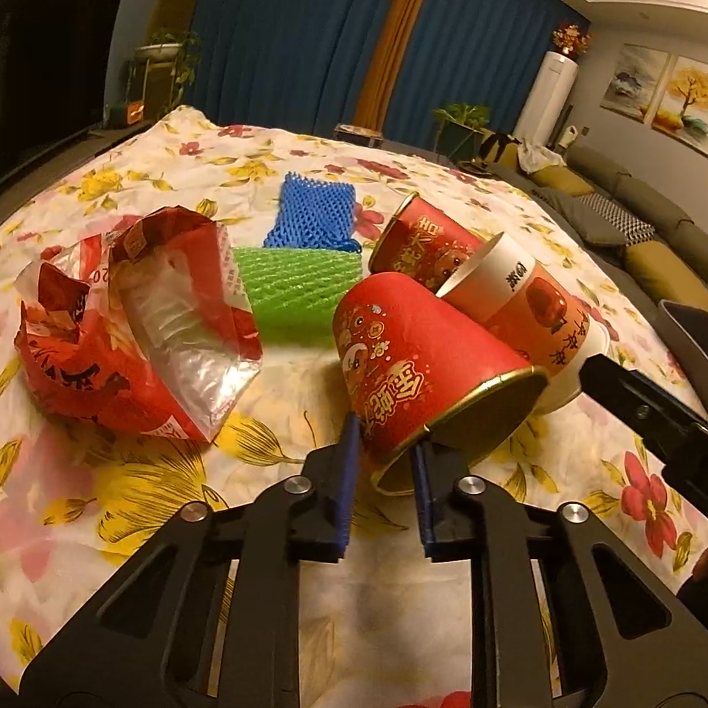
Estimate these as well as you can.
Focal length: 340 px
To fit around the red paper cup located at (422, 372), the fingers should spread 85 mm.
